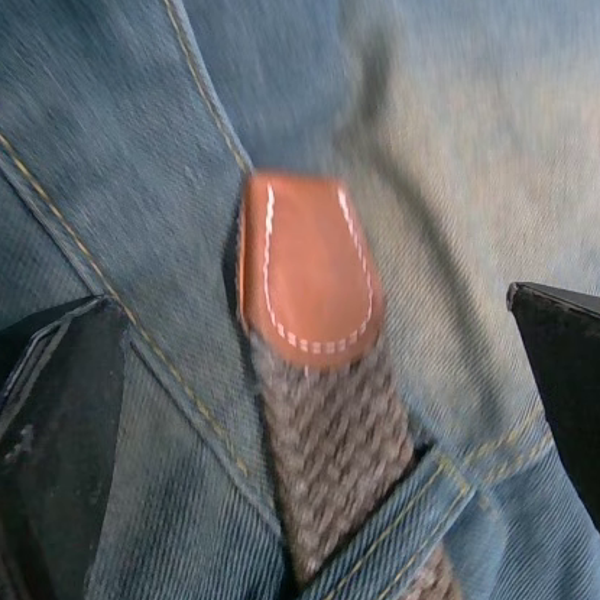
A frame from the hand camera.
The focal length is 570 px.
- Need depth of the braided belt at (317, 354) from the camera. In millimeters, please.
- 109 millimeters
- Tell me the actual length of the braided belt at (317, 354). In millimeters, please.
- 71 millimeters
